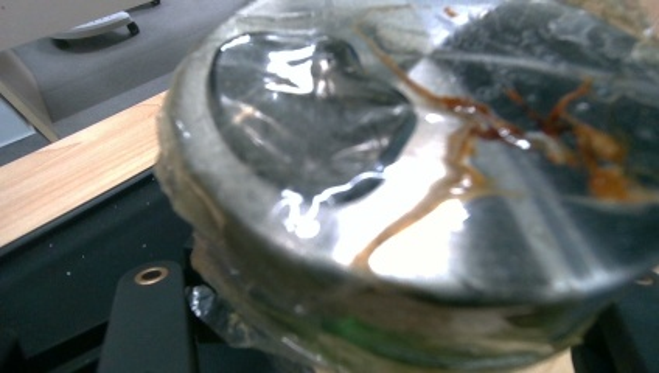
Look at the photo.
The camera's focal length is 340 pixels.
Distance of pixel (48, 80) from the lens? No need to be exact. Reply in plain English.
=> I'd estimate 143 cm.
Is pixel (111, 296) further back in the scene than pixel (17, 38)?
=> no
What's the distance to pixel (50, 325) from the camera position? No need to be exact. Reply in plain English.
=> Its depth is about 17 cm.
which is deeper pixel (160, 56) or pixel (81, 258)
Reply in plain English.
=> I think pixel (160, 56).
What's the depth to pixel (50, 44)? No need to be exact. Reply in plain English.
=> Around 163 cm.
